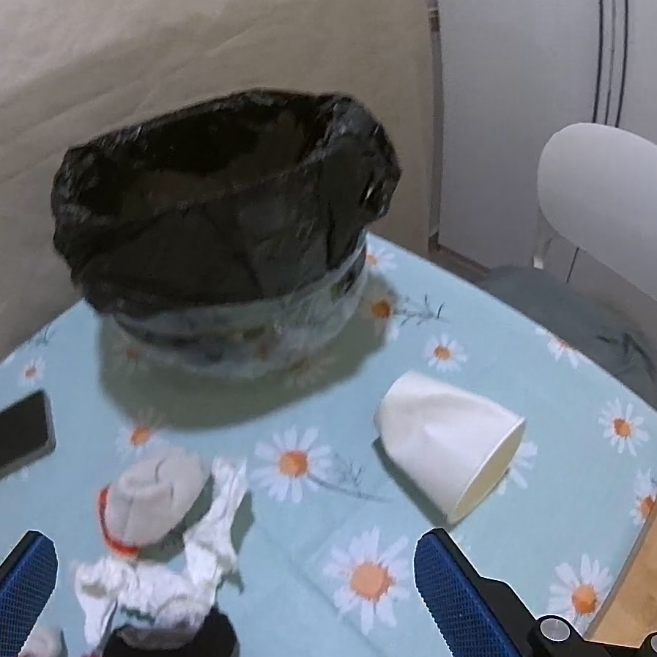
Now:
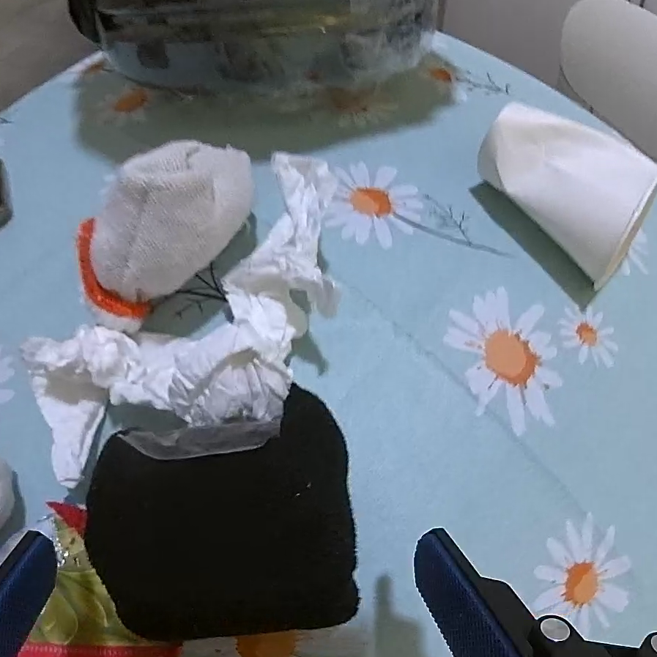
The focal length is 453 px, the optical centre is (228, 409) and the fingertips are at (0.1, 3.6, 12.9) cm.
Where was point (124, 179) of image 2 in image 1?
[119, 491]
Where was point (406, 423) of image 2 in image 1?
[287, 625]
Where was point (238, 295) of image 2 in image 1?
[190, 546]
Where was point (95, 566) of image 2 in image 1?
out of view
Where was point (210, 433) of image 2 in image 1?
[161, 635]
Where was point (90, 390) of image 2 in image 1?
[107, 594]
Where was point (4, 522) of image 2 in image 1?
out of view
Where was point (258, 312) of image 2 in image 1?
[200, 559]
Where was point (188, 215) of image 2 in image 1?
[157, 510]
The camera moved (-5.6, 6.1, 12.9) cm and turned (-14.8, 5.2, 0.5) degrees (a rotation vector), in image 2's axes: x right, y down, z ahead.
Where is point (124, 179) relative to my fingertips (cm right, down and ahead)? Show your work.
Match in image 1: (119, 491)
Lens distortion: too large to triangulate
Depth by eye: about 14.3 cm
Right of the camera: about -3.7 cm
Down from the camera: about -8.2 cm
From the fingertips = (right, down, depth) - fingertips = (-3.7, -8.2, 14.3) - (0.1, 3.6, 12.9) = (-3.8, -11.8, 1.4) cm
Would closing now pinch that exact spot? no
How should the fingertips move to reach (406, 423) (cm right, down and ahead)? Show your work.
Match in image 1: (287, 625)
Lens distortion: noticeable, but triangulation still works here
With the camera's turn undone = (287, 625) rotated by (14.8, -5.2, -0.5) degrees = (244, 493)
Parallax in x = 244 - 406 = -162 px
Pixels from centre = 244 - 228 = 16 px
Depth = (focal length * move right - pixels from centre * move ahead) / parallax = (453 * (-5.6) - 16 * 12.9) / (-162) = (-2536.8 - 206.4) / (-162) = -2743.2 / (-162) = 16.9 cm
Right of the camera: about 7.0 cm
Down from the camera: about 0.6 cm
From the fingertips = (right, down, depth) - fingertips = (7.0, 0.6, 16.9) - (0.1, 3.6, 12.9) = (6.9, -3.0, 4.0) cm
Would closing now pinch that exact spot? no
